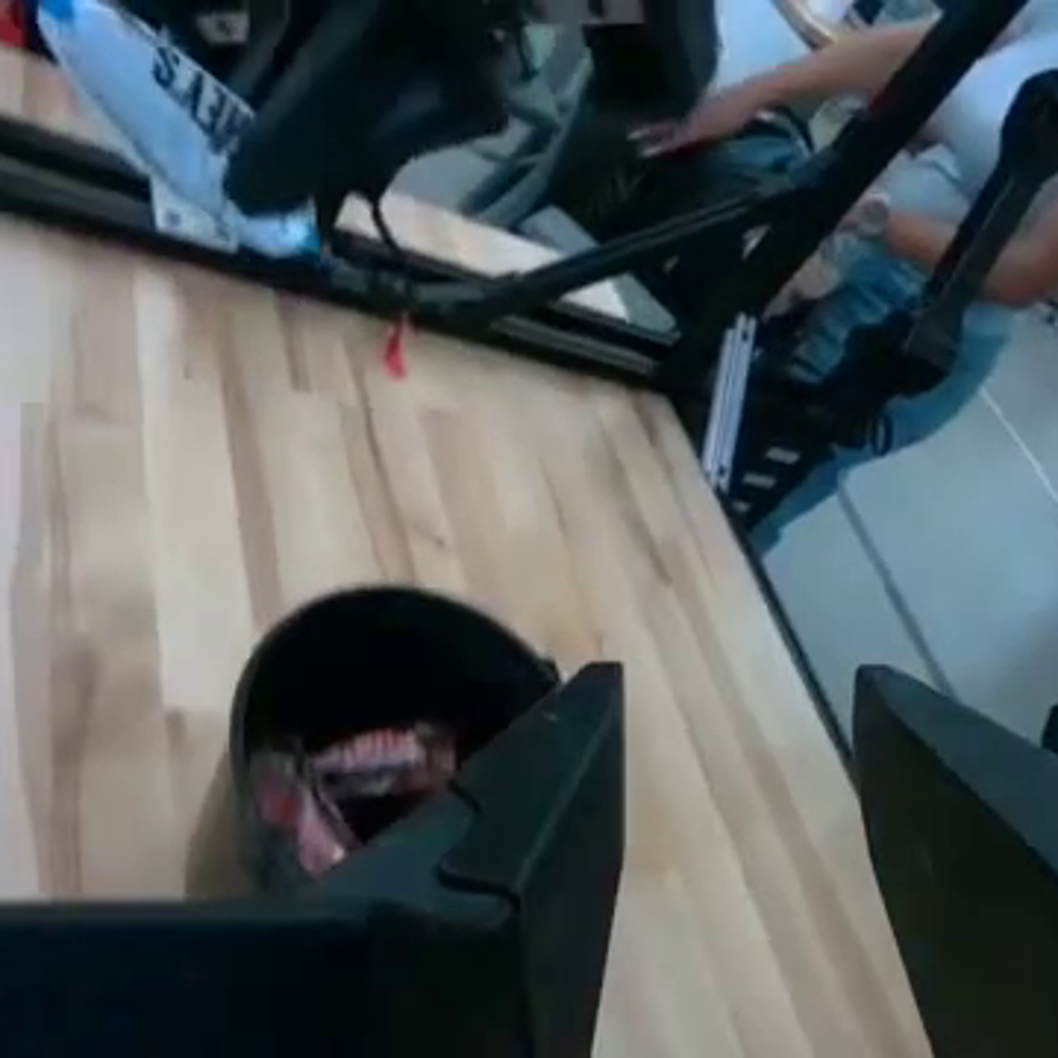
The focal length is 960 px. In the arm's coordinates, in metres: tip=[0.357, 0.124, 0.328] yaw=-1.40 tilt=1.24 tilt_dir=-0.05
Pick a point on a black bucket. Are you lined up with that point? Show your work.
Black bucket: pixel (386, 659)
Where the gripper would land if lowered straight down: below the picture
Error right in the picture ≈ 0.012 m
Error up in the picture ≈ 0.202 m
Picture right, in the arm's axes = (cos(yaw), sin(yaw)) = (cos(-1.40), sin(-1.40)) = (0.170, -0.985)
Picture up, in the arm's axes = (-sin(yaw), cos(yaw)) = (0.985, 0.170)
Move = error right · picture right + error up · picture up = 0.012 · (0.170, -0.985) + 0.202 · (0.985, 0.170) = (0.201, 0.023) m
Target = tip + move = (0.357, 0.124) + (0.201, 0.023) = (0.558, 0.147) m
Distance to move = √(0.201² + 0.023²) = 0.202 m
Lined up (within 0.02 m)? 0.202 ≥ 0.02, so no
